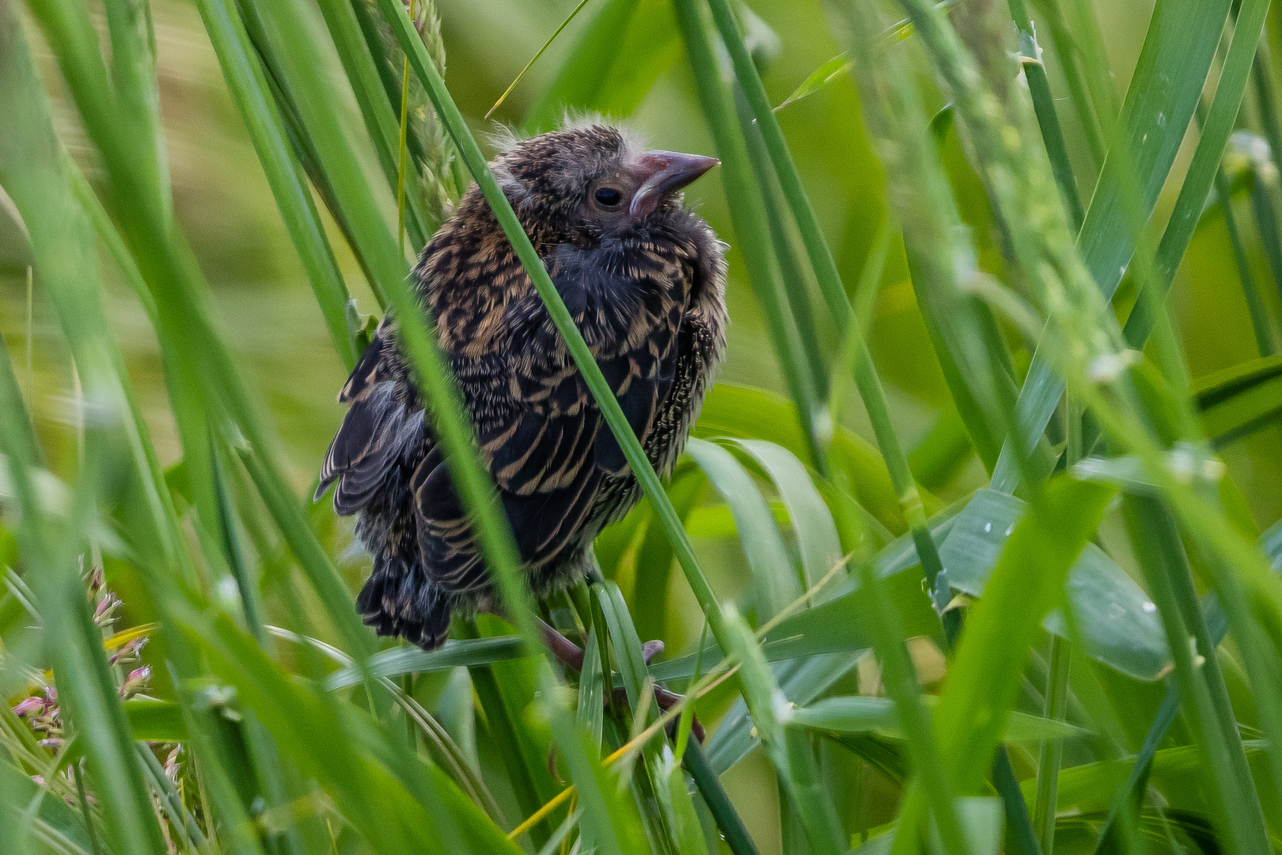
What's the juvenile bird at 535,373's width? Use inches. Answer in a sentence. Width-wise, the juvenile bird at 535,373 comes in at 2.3 in.
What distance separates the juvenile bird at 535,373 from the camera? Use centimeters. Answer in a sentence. Relative to the camera, the juvenile bird at 535,373 sits at a depth of 24.5 cm.
